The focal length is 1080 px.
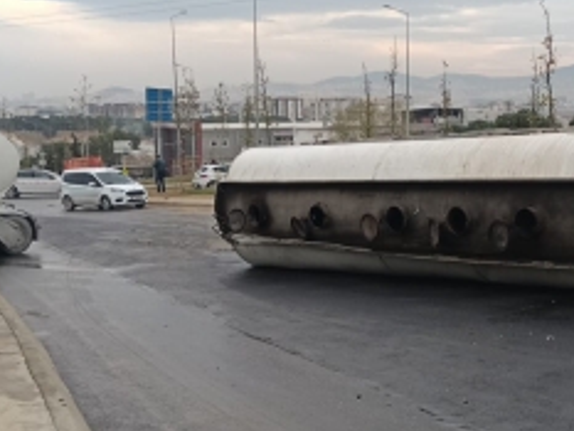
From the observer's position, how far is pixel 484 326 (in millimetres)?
11362

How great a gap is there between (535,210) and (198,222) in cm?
1852

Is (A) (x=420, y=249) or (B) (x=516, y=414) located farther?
(A) (x=420, y=249)

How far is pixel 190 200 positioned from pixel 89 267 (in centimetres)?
2349

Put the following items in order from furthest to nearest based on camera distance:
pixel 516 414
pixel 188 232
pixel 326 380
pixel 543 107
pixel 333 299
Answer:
pixel 543 107 > pixel 188 232 > pixel 333 299 > pixel 326 380 > pixel 516 414

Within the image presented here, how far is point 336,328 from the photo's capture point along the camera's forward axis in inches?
467

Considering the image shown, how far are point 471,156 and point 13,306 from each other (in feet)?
20.9

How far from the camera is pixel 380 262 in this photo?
15.2 meters

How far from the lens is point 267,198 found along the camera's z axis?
55.3 feet

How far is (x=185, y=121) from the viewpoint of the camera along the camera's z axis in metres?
65.9

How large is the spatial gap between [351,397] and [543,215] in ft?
15.7

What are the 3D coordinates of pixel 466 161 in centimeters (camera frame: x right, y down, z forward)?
(227, -69, 1350)

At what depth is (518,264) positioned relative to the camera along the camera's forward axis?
12871 millimetres

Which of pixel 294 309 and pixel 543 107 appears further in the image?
pixel 543 107

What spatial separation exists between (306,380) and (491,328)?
9.09 ft

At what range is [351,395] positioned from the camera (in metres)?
8.59

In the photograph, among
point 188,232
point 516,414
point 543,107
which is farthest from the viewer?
point 543,107

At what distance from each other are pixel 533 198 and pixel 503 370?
149 inches

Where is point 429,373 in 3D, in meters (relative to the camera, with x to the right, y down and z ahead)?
(1.23, 1.36, 9.25)

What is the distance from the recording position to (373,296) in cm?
1404

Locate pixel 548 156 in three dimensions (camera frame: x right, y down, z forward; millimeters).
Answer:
(3052, -696, 12396)

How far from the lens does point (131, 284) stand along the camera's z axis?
17.0 m
